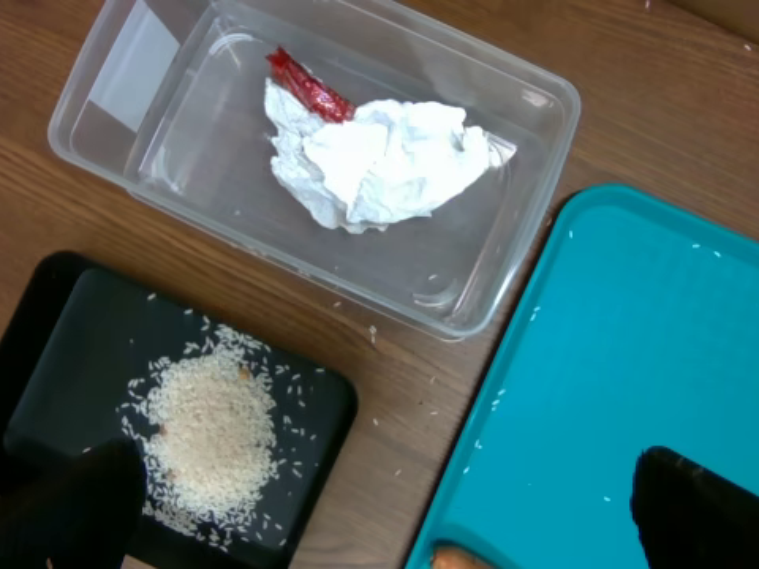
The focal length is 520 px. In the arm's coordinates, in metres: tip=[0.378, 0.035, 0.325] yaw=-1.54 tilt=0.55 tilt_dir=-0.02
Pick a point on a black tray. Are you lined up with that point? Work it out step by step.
Black tray: at (92, 329)
Where the gripper would land: (377, 362)
Error right in the image ≈ -0.236 m
Error up in the image ≈ 0.025 m
Image right, in the arm's axes = (cos(yaw), sin(yaw)) = (cos(-1.54), sin(-1.54)) = (0.031, -1.000)
Image up, in the arm's axes = (-sin(yaw), cos(yaw)) = (1.000, 0.031)
Move = error right · image right + error up · image up = -0.236 · (0.031, -1.000) + 0.025 · (1.000, 0.031) = (0.018, 0.237) m
New position = tip + move = (0.378, 0.035) + (0.018, 0.237) = (0.396, 0.272) m
Length of the move = √(0.018² + 0.237²) = 0.238 m
Lined up (within 0.02 m)? 0.238 ≥ 0.02, so no
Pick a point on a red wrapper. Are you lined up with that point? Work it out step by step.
Red wrapper: at (320, 100)
Where the gripper would land: (377, 362)
Error right in the image ≈ -0.046 m
Error up in the image ≈ 0.202 m
Image right, in the arm's axes = (cos(yaw), sin(yaw)) = (cos(-1.54), sin(-1.54)) = (0.031, -1.000)
Image up, in the arm's axes = (-sin(yaw), cos(yaw)) = (1.000, 0.031)
Move = error right · image right + error up · image up = -0.046 · (0.031, -1.000) + 0.202 · (1.000, 0.031) = (0.201, 0.052) m
New position = tip + move = (0.378, 0.035) + (0.201, 0.052) = (0.579, 0.087) m
Length of the move = √(0.201² + 0.052²) = 0.208 m
Lined up (within 0.02 m)? 0.208 ≥ 0.02, so no
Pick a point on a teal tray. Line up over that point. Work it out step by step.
Teal tray: at (690, 345)
Where the gripper would land: (377, 362)
Error right in the image ≈ 0.258 m
Error up in the image ≈ 0.016 m
Image right, in the arm's axes = (cos(yaw), sin(yaw)) = (cos(-1.54), sin(-1.54)) = (0.031, -1.000)
Image up, in the arm's axes = (-sin(yaw), cos(yaw)) = (1.000, 0.031)
Move = error right · image right + error up · image up = 0.258 · (0.031, -1.000) + 0.016 · (1.000, 0.031) = (0.024, -0.258) m
New position = tip + move = (0.378, 0.035) + (0.024, -0.258) = (0.402, -0.223) m
Length of the move = √(0.024² + (-0.258)²) = 0.259 m
Lined up before the move (within 0.02 m)? 0.259 ≥ 0.02, so no
